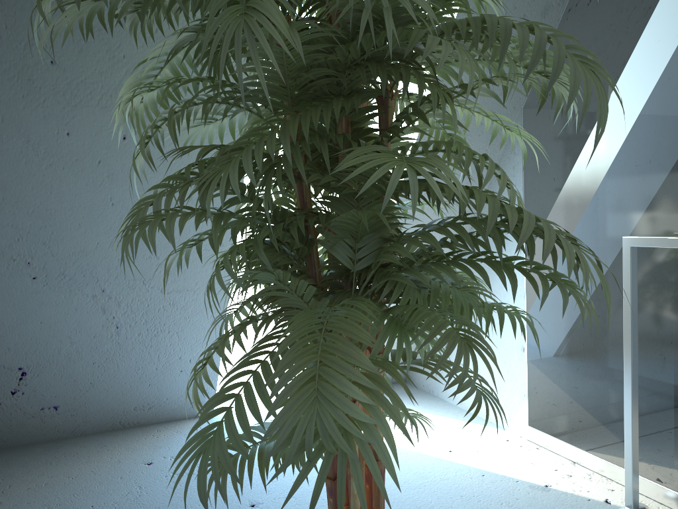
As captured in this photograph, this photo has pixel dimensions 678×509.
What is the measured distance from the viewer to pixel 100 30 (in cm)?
164

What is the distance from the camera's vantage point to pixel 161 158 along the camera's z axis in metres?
1.95

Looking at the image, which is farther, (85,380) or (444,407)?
(444,407)

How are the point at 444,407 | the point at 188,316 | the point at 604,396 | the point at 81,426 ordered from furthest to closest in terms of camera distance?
1. the point at 444,407
2. the point at 81,426
3. the point at 188,316
4. the point at 604,396

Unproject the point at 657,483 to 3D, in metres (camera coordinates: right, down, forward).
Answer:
(1.03, 0.74, 1.89)

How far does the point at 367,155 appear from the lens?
730 mm

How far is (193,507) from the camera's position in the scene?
6.49ft

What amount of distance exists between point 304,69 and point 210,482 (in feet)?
2.50

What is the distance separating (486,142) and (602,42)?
57cm

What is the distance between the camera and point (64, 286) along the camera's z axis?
214 centimetres

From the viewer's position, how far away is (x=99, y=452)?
2487mm

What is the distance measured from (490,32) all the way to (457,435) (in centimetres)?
206

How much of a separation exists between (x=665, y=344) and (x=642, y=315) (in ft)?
0.38

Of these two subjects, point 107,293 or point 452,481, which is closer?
point 452,481

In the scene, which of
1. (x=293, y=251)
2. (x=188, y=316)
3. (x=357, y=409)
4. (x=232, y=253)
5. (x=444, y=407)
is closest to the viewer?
(x=357, y=409)

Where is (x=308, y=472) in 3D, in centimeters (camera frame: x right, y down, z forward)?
(-3, 25, 68)

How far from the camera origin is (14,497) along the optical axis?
2104 mm

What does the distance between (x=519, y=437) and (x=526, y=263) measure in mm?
1785

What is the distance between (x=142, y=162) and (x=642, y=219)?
1.55 m

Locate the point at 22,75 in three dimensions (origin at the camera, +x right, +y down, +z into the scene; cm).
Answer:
(-89, -50, 164)

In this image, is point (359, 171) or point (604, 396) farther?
point (604, 396)

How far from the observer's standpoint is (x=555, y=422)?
2.29 m

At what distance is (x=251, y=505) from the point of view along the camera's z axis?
198 cm
